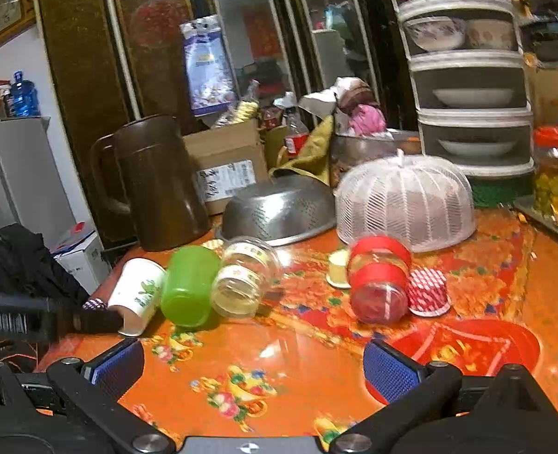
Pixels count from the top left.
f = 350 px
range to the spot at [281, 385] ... 27 cm
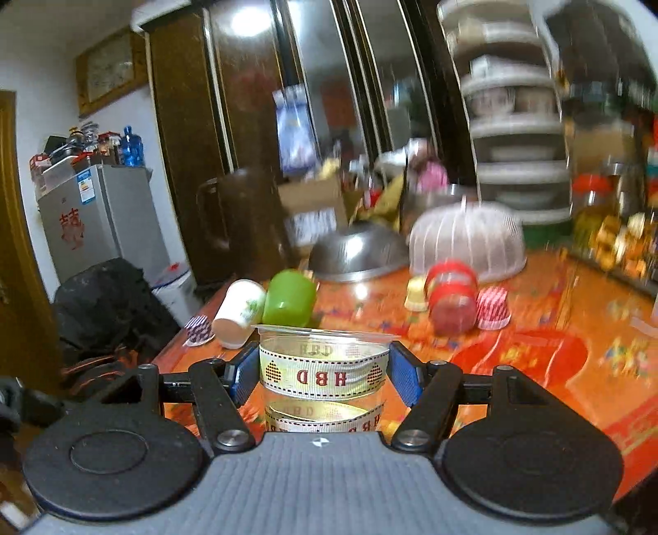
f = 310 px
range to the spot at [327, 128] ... 114 cm
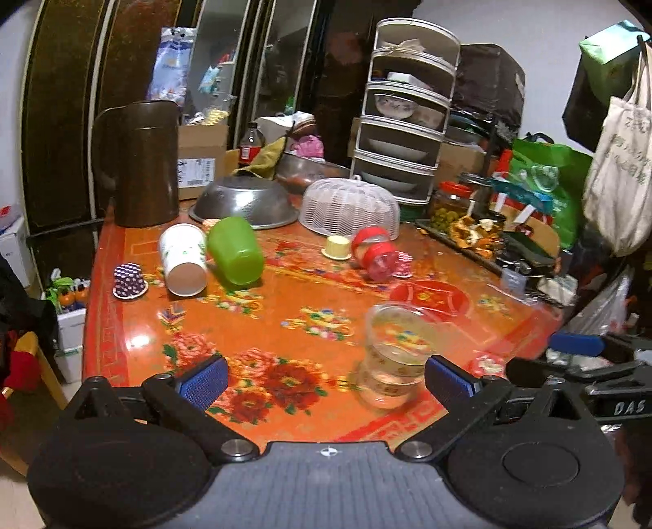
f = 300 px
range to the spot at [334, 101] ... 127 cm
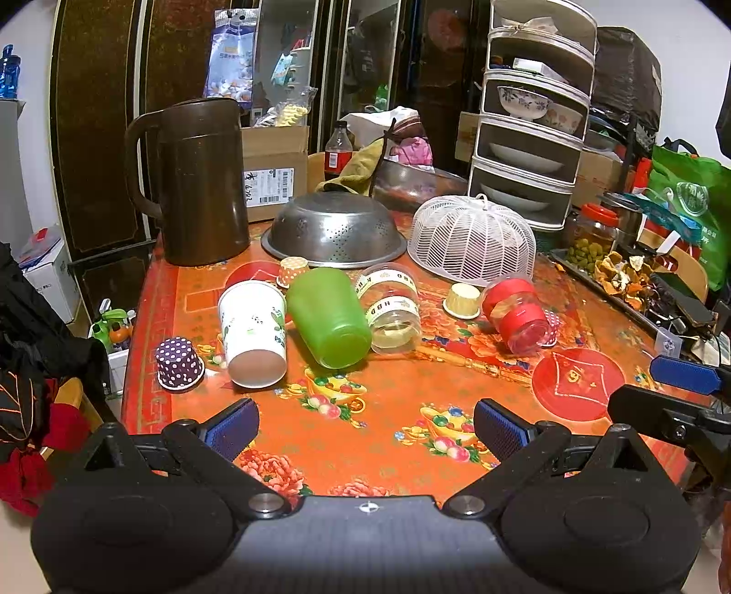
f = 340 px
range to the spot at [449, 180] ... 72 cm
